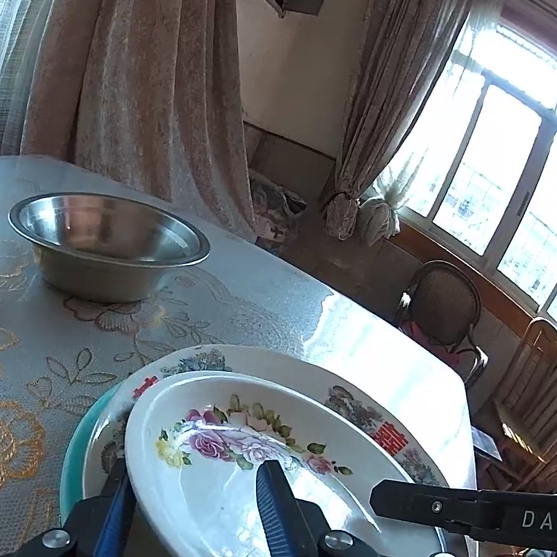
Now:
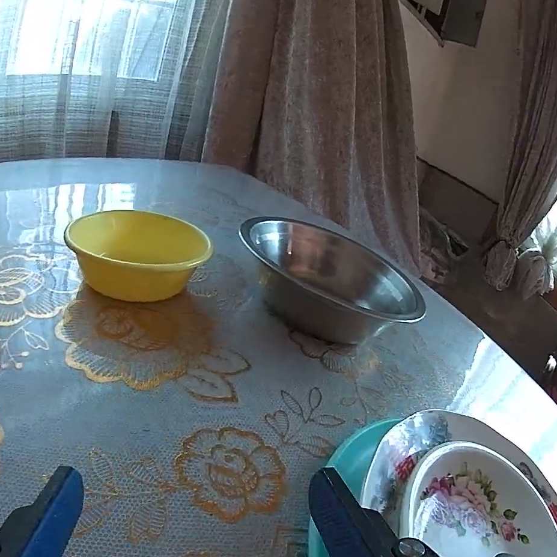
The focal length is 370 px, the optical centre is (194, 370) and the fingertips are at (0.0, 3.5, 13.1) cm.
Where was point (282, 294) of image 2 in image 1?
[53, 266]
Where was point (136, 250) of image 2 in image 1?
out of view
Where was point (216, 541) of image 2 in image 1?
out of view
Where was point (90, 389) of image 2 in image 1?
out of view
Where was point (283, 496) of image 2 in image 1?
[42, 460]
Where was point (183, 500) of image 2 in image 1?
out of view
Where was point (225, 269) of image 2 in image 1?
[9, 253]
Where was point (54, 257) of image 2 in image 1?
out of view
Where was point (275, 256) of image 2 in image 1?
[52, 232]
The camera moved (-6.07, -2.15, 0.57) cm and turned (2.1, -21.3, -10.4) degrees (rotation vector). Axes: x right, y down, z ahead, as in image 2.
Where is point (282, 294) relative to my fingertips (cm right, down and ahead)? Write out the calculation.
Same point in image 1: (53, 266)
Lens distortion: too large to triangulate
Depth by eye ≈ 27.1 cm
Right of the camera ≈ 6.7 cm
Down from the camera ≈ -5.8 cm
Offset = (right, down, depth) − fingertips = (6.7, -5.8, 27.1) − (0.0, 3.5, 13.1) = (6.7, -9.3, 14.0) cm
Is that point where the fingertips would close? no
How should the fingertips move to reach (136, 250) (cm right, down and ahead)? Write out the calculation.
Same point in image 1: out of view, so can't triangulate
Depth by eye ≈ 31.5 cm
Right of the camera ≈ -5.1 cm
Down from the camera ≈ -10.7 cm
Offset = (right, down, depth) − fingertips = (-5.1, -10.7, 31.5) − (0.0, 3.5, 13.1) = (-5.1, -14.2, 18.4) cm
Is that point where the fingertips would close? no
